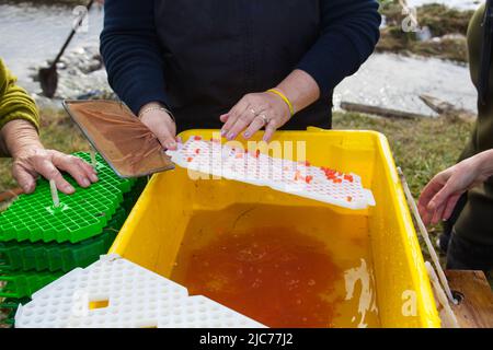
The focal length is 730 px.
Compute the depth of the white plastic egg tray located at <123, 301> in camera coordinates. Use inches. 40 inches.
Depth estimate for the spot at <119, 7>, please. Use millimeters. 1432 millimeters.
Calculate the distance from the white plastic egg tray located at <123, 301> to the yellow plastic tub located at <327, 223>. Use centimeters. 54 centimeters.
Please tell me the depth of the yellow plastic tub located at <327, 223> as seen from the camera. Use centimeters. 143 centimeters.
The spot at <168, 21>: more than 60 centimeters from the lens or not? Yep.
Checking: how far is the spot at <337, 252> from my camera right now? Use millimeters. 1352 millimeters.
